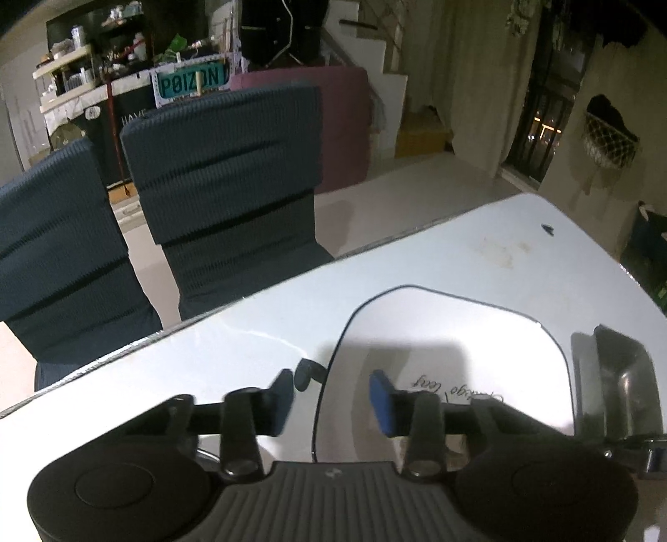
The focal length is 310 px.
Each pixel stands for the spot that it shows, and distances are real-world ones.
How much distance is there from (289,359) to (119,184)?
1685 mm

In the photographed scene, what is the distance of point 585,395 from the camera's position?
0.717ft

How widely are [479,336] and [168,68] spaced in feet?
5.37

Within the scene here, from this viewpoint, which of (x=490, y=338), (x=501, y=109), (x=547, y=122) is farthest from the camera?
(x=501, y=109)

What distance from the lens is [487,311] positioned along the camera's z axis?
22.0 cm

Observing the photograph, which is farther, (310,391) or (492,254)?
(492,254)

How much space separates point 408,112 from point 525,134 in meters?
0.99

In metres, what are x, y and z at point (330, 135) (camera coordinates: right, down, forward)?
(-0.006, -0.927, 1.527)

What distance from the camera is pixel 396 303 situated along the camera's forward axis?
8.22 inches

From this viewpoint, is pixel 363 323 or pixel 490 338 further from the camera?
pixel 490 338

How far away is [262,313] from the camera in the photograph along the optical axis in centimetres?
25.8

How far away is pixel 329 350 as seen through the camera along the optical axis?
0.24 m

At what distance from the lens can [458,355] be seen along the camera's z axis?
0.702 ft

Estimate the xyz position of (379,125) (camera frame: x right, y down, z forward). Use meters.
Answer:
(0.340, -1.268, 1.923)

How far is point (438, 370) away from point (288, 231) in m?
0.58

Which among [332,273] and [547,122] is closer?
[332,273]

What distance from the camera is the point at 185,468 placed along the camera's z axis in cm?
5.6

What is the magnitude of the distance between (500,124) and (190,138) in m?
2.38

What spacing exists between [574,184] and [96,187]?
2.44 metres

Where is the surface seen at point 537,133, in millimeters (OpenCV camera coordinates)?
(1574, -1314, 1726)

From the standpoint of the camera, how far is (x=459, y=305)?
0.22 meters

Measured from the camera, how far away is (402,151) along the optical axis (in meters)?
2.22

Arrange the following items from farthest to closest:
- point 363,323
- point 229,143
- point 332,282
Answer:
point 229,143 → point 332,282 → point 363,323
